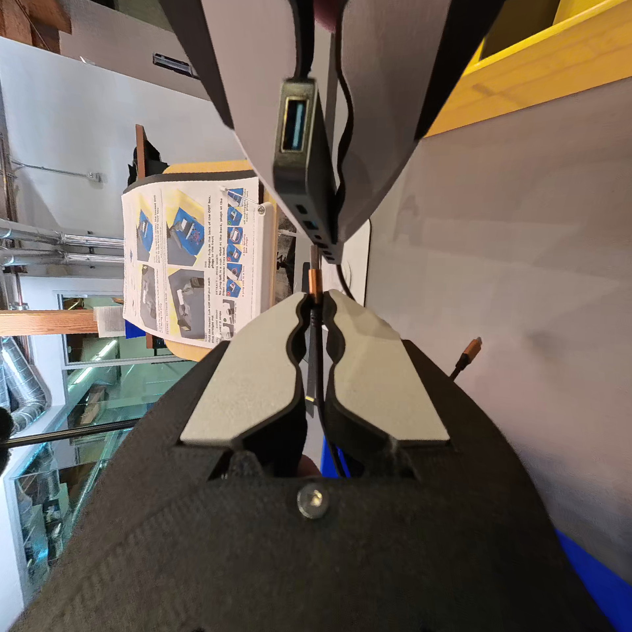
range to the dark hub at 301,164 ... 7 cm
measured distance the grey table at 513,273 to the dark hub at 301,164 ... 26 cm
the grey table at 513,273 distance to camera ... 25 cm
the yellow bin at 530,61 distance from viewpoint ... 16 cm
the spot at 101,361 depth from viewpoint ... 352 cm
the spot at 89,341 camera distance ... 451 cm
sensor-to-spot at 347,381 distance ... 8 cm
